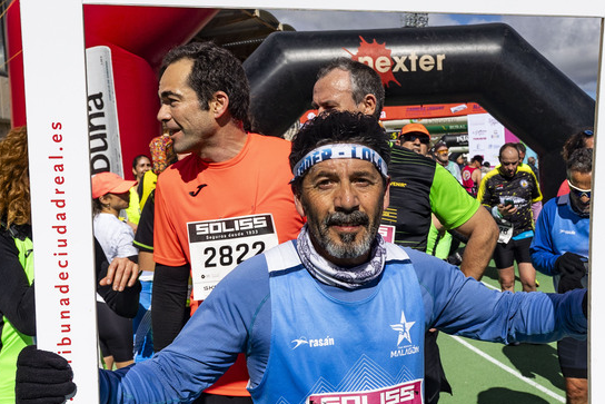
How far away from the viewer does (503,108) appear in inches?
311

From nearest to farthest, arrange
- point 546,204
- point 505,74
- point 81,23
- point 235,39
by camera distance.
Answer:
point 81,23 → point 546,204 → point 505,74 → point 235,39

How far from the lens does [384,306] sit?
155 cm

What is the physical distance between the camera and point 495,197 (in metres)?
8.25

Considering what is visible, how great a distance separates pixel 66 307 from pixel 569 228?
309 centimetres

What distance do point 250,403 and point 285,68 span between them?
22.2 feet

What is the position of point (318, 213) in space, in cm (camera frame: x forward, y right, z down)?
(153, 4, 3)

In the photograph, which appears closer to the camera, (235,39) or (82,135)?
(82,135)

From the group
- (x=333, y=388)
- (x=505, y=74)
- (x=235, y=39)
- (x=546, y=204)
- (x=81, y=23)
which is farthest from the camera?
(x=235, y=39)

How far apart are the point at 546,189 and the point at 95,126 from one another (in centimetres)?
523

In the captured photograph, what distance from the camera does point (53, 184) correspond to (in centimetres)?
127

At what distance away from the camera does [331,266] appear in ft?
5.00

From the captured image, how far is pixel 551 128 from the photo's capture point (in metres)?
7.77

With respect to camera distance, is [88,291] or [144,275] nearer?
[88,291]

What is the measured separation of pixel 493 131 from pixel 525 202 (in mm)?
9029

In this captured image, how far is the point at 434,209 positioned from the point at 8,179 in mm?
1660

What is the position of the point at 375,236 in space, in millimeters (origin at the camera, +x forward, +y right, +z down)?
(1543, 181, 84)

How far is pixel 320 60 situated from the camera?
837cm

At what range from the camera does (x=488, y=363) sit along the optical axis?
6051 mm

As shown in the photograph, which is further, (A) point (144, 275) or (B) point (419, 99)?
(B) point (419, 99)

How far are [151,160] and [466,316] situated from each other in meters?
5.20

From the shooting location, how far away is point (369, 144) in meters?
1.56

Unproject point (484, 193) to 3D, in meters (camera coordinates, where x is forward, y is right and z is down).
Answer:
(8.32, 2.43, -0.12)
